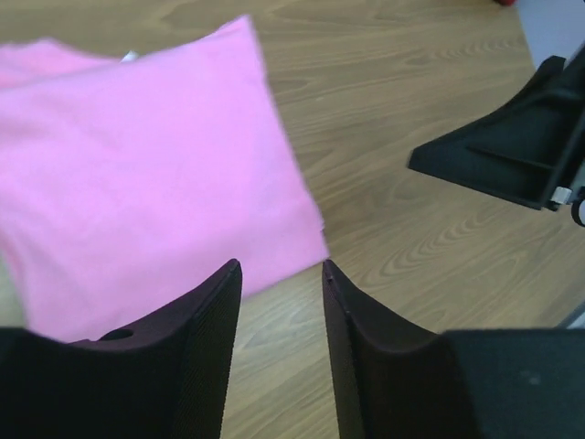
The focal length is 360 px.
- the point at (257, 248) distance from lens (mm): 296
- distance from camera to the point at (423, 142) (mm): 426
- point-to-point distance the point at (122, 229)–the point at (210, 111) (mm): 116
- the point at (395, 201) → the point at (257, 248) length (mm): 177
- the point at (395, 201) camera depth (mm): 393
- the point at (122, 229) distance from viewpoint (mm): 239
